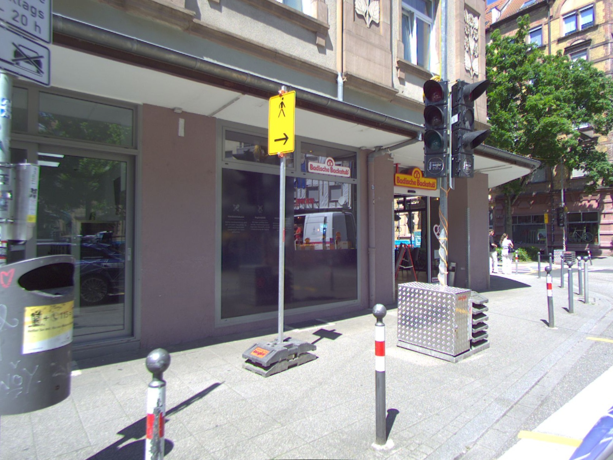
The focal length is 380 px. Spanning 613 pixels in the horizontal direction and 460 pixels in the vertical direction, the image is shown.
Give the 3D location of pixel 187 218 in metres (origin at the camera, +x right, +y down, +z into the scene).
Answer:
(-1.58, -0.15, 5.08)

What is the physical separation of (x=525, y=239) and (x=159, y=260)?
3101cm

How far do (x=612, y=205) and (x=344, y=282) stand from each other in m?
26.9

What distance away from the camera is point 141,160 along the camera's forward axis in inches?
187

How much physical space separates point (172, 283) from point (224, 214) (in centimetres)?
113

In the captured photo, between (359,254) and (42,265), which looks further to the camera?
(42,265)

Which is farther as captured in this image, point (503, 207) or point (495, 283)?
point (503, 207)

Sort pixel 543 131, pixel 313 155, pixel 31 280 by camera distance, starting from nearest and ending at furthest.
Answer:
1. pixel 313 155
2. pixel 31 280
3. pixel 543 131

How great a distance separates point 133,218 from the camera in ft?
15.4

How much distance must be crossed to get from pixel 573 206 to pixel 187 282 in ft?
98.3

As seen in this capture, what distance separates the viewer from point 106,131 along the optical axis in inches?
176

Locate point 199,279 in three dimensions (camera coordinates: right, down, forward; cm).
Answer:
(-145, 65, 517)

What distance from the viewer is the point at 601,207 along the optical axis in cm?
2547

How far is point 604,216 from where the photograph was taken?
2526 centimetres

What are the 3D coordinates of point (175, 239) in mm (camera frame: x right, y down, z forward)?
(-1709, 118, 4981)

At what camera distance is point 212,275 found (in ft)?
17.4

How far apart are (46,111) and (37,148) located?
3.72 ft

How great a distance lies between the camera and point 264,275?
5.80 meters

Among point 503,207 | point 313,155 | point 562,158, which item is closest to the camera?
point 313,155

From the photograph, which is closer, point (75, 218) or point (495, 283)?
point (75, 218)

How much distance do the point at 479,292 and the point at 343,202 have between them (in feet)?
14.3

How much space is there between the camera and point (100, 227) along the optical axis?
4.58 meters

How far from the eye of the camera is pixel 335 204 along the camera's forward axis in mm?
7112
